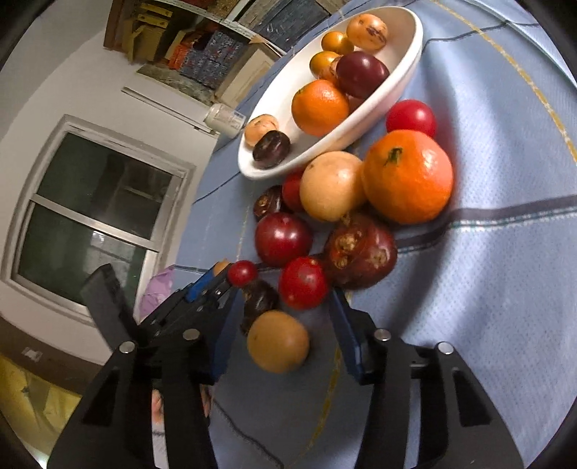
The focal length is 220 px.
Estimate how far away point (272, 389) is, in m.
0.141
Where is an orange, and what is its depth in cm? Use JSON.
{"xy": [405, 173], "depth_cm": 7.7}
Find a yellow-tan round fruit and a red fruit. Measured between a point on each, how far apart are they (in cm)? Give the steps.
Yellow-tan round fruit: pixel (277, 341), depth ≈ 11.9 cm
Red fruit: pixel (303, 285), depth ≈ 12.1 cm
Gap in the image plane ≈ 3.6 cm
Depth gap = 12.1 − 11.9 = 0.2 cm
Distance = √(gap in the image plane² + depth gap²) = √(3.6² + 0.2²) = 3.6 cm
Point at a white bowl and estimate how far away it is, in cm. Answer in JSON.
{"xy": [357, 122], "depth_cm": 11.0}
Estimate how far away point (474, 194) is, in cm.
7.1
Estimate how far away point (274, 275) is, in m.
0.186
